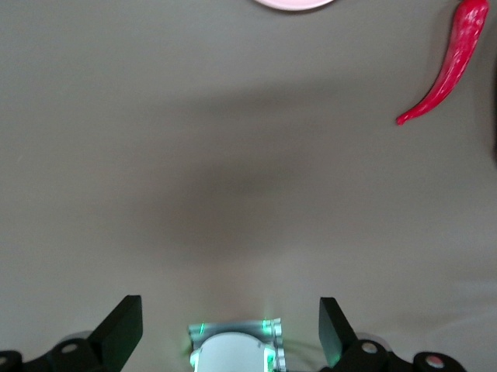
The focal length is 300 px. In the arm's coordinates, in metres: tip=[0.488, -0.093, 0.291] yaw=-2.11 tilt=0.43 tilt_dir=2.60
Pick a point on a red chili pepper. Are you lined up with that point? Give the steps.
Red chili pepper: pixel (470, 17)
Going straight down, the gripper lands at: (243, 129)
Offset right in the picture ≈ 0.261 m
Offset up in the picture ≈ 0.134 m
Picture right, in the arm's axes = (cos(yaw), sin(yaw)) = (cos(-2.11), sin(-2.11)) = (-0.513, -0.858)
Picture up, in the arm's axes = (-sin(yaw), cos(yaw)) = (0.858, -0.513)
Move = offset right × picture right + offset up × picture up = 0.261 × (-0.513, -0.858) + 0.134 × (0.858, -0.513) = (-0.019, -0.293) m
Target = tip + move = (0.488, -0.093) + (-0.019, -0.293) = (0.469, -0.386) m
Distance to move = √((-0.019)² + (-0.293)²) = 0.294 m
Lined up (within 0.02 m)? 0.294 ≥ 0.02, so no
